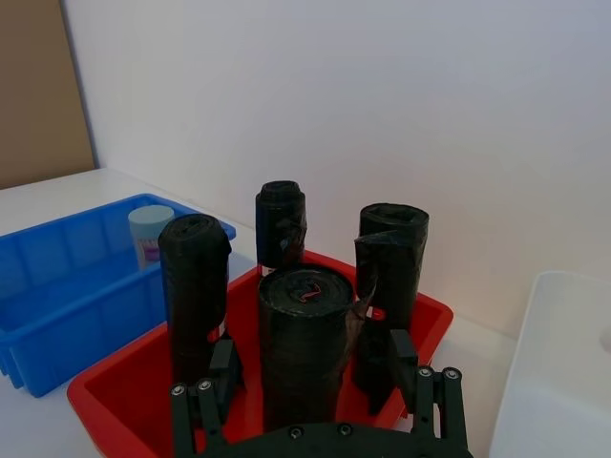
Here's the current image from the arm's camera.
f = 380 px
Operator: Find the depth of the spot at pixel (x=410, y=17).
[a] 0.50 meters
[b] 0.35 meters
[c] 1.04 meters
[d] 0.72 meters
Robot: [b] 0.35 meters
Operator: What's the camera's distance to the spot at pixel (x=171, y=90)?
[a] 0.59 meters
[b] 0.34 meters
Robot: [a] 0.59 meters
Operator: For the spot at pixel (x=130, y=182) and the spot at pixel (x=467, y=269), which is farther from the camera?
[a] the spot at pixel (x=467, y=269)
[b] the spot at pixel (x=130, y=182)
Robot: [b] the spot at pixel (x=130, y=182)
